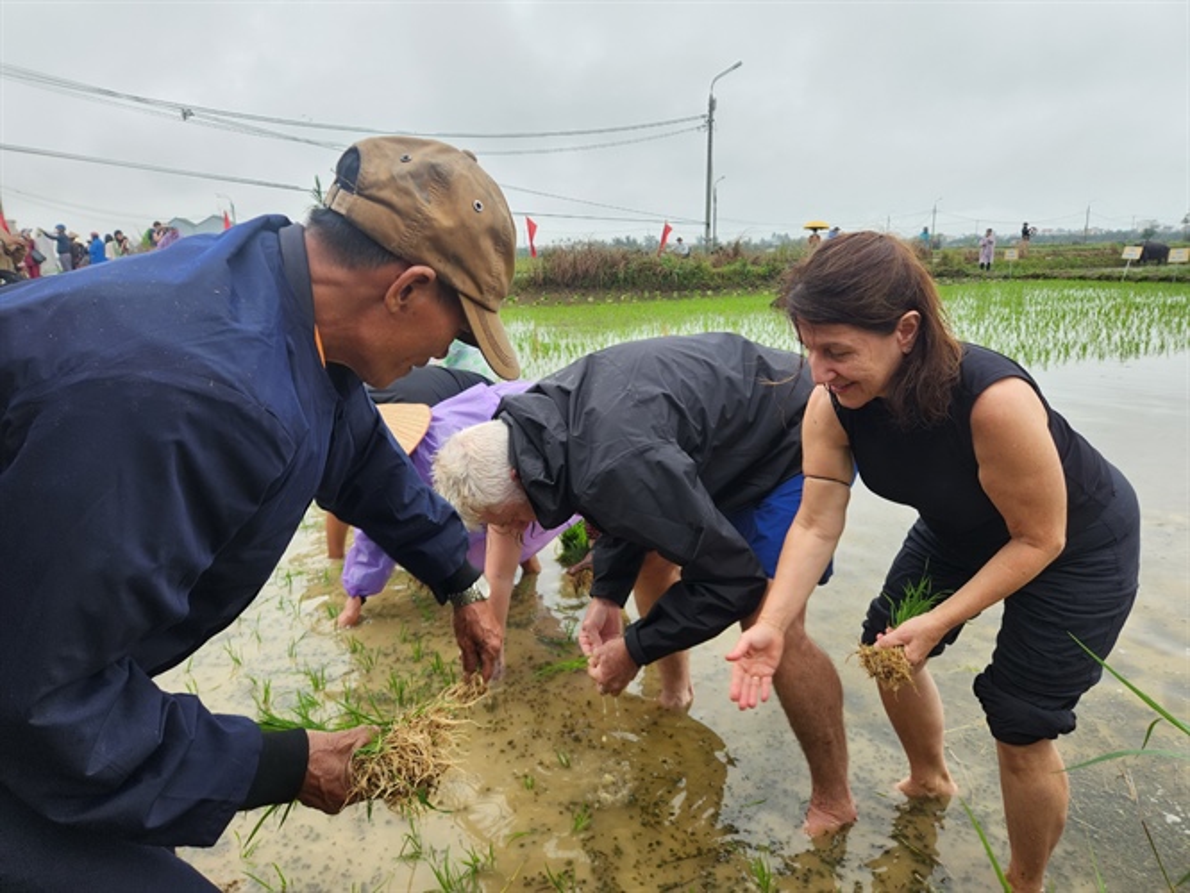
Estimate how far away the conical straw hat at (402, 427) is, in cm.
350.0
